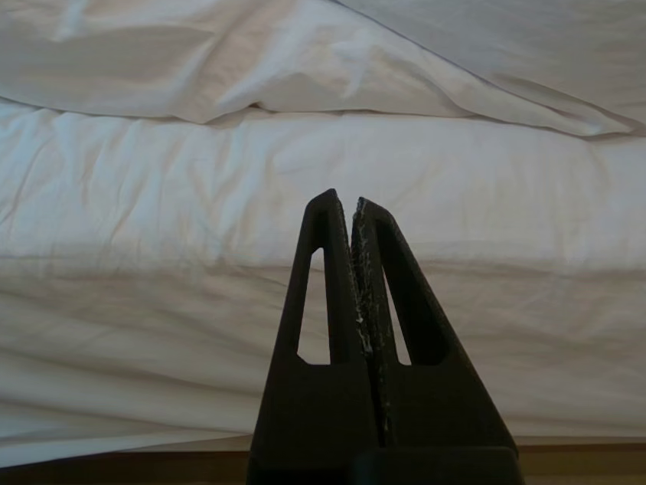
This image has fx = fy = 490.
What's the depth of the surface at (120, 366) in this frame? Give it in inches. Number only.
15.8
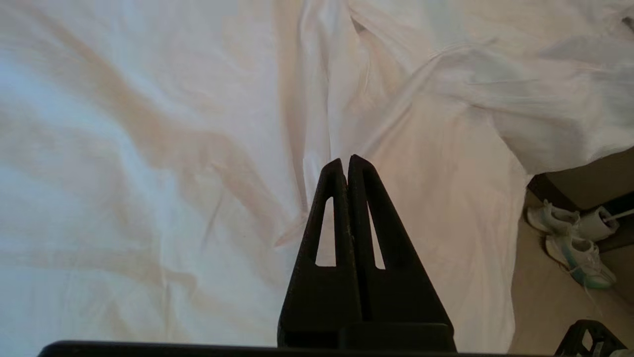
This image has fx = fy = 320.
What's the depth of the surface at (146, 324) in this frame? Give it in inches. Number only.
8.8
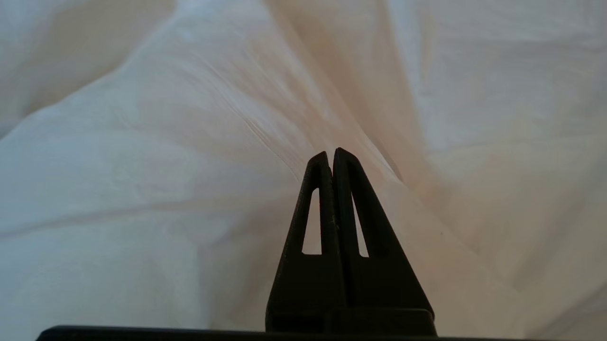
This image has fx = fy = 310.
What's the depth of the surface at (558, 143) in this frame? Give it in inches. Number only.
11.1
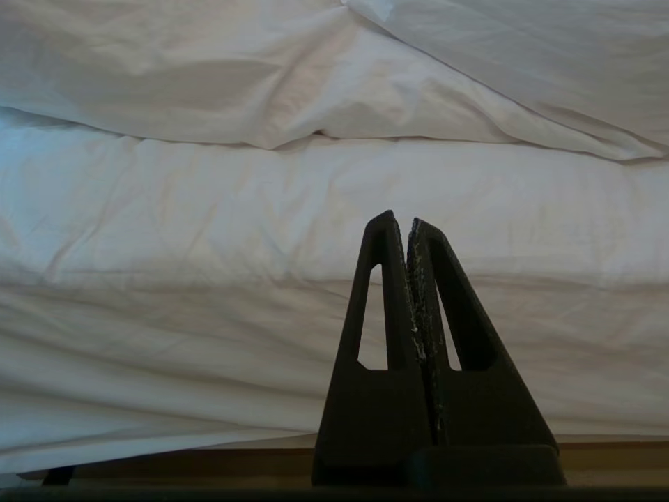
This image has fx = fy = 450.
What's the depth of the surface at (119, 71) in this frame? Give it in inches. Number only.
14.7
